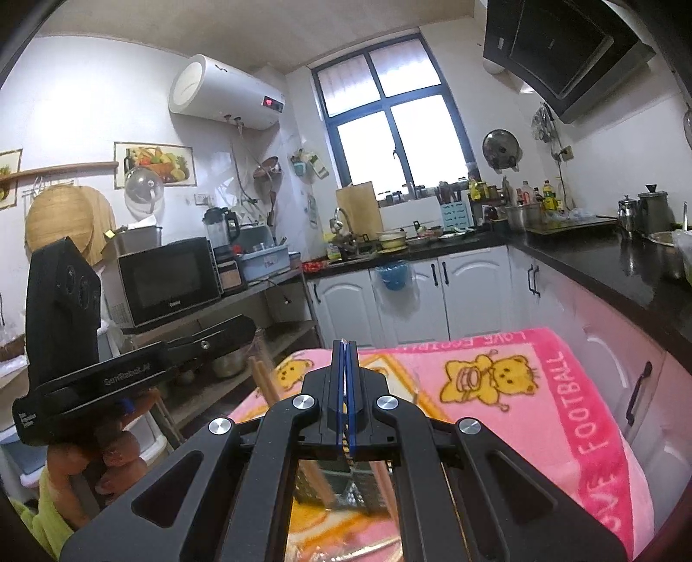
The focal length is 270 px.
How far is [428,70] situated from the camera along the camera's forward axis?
165.1cm

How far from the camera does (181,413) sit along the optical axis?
0.822m

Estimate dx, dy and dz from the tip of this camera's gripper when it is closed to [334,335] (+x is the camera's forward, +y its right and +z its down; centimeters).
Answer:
(163.9, -6.5, 31.3)

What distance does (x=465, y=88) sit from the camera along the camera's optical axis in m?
1.511

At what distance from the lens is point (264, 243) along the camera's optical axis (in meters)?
1.653

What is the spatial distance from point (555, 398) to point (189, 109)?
204.5 cm

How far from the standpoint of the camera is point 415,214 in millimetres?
1915

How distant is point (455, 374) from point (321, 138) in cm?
215.8

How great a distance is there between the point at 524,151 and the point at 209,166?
2.242 m

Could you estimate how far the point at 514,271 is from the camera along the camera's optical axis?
1.200m

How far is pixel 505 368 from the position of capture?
477 mm

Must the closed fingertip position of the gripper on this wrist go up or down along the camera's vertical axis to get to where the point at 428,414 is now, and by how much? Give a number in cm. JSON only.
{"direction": "down", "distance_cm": 20.5}

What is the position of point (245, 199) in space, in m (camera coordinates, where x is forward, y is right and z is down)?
(1.801, -0.721, -0.621)

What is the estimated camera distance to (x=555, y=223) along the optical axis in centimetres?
92.9

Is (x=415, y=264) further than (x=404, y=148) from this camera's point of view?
No

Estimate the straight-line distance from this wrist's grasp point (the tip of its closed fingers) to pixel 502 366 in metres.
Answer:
0.525

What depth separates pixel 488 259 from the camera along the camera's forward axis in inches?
50.67

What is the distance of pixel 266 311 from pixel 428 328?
44.40 inches

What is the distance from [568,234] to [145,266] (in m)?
1.633

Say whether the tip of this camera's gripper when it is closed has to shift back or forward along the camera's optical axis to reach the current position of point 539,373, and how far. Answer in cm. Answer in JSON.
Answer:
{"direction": "forward", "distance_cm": 28.3}

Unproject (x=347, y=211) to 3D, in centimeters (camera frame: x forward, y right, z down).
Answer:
(206.0, 2.7, -57.2)

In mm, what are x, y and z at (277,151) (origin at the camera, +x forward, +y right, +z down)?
(1878, -525, -1052)

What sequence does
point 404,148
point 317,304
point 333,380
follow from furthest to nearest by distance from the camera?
1. point 404,148
2. point 317,304
3. point 333,380

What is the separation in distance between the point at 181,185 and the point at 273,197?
0.779 metres

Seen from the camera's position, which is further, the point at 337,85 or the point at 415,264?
the point at 337,85

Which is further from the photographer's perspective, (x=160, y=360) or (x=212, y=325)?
(x=212, y=325)

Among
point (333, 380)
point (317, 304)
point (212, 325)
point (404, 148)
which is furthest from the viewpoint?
point (404, 148)
